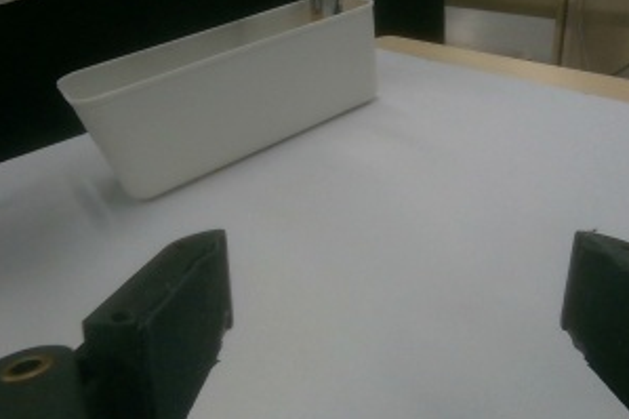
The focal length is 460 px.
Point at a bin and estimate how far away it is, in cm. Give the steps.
Location: (230, 89)
Edge pixels: (96, 141), (372, 39)
Span in pixels = sqrt((372 - 96)**2 + (141 - 39)**2) = 294 px
True span ~ 25.6 cm
Distance = focal length * true span / span in pixels = 460 * 25.6 / 294 = 40.1 cm
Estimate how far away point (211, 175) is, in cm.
40.3
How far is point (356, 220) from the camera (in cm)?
32.2
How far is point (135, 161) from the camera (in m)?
0.360
